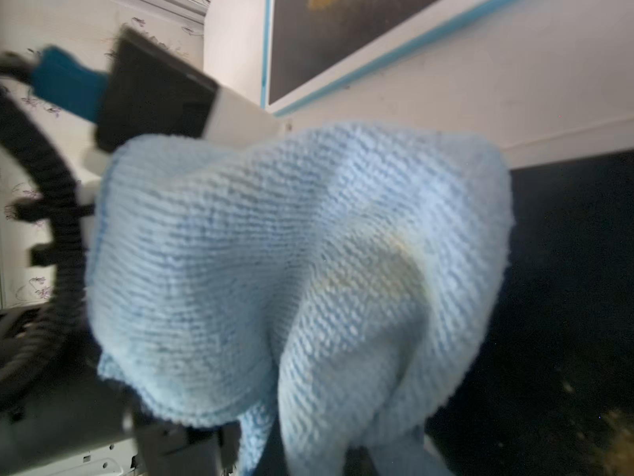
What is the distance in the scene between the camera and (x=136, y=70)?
0.246 ft

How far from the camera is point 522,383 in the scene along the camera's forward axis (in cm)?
9.2

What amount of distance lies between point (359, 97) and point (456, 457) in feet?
0.56

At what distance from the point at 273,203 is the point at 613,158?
9.1cm

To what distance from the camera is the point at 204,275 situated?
5.6 centimetres

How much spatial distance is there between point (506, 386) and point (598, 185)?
0.07 m

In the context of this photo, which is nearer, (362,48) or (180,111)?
(180,111)

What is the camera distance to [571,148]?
0.266 ft

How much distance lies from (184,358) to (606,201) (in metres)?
0.12

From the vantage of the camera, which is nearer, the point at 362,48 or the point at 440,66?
the point at 440,66

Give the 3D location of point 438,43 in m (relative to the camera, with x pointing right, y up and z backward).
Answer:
(0.052, 0.078, -0.116)

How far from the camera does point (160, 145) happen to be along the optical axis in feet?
0.20

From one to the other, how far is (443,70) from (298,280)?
0.11 m

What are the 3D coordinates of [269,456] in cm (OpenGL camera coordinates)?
(-1.1, -4.8, -6.2)

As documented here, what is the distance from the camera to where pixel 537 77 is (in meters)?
0.09

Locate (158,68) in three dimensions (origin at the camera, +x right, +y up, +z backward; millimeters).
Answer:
(-46, 46, -77)

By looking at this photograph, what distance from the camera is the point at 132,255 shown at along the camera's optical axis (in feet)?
0.18

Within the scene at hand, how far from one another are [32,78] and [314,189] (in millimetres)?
80

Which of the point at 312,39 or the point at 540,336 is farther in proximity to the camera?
the point at 312,39

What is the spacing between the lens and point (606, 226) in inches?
2.95

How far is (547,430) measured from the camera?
8.6cm

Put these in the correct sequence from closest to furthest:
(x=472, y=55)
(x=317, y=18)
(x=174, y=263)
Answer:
(x=174, y=263) → (x=472, y=55) → (x=317, y=18)

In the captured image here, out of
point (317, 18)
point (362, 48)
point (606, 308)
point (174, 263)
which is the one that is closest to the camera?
point (174, 263)
